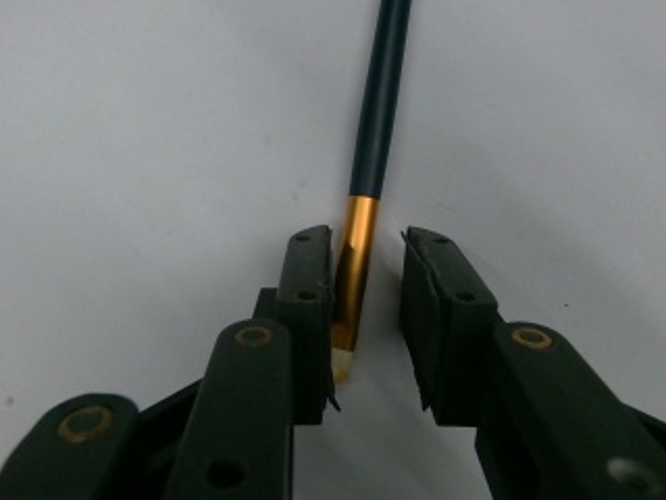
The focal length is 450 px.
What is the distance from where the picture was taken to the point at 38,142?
11.1 cm

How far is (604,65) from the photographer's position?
0.12 m

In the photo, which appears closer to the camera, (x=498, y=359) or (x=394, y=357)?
(x=498, y=359)

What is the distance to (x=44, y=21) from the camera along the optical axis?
0.11 m

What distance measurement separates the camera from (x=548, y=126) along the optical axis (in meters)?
0.12

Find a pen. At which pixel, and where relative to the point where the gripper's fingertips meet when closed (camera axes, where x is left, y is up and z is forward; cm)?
[375, 126], offset (-0.3, 3.6, -0.4)

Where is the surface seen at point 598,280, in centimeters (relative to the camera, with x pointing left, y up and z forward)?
(-6.7, -0.8, 11.5)

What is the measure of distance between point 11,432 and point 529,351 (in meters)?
0.12

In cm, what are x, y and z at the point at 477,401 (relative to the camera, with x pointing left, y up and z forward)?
(-2.4, -2.5, 7.5)

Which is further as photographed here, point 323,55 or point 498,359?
point 323,55

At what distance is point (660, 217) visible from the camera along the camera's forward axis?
116mm

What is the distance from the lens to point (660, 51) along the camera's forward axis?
11.6cm

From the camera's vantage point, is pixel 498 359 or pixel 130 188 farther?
pixel 130 188

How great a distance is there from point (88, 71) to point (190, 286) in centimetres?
5.9

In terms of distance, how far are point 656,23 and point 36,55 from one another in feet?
0.52

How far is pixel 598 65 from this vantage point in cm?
11.5

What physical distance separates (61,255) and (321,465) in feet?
0.27

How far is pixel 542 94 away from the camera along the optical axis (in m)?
0.12
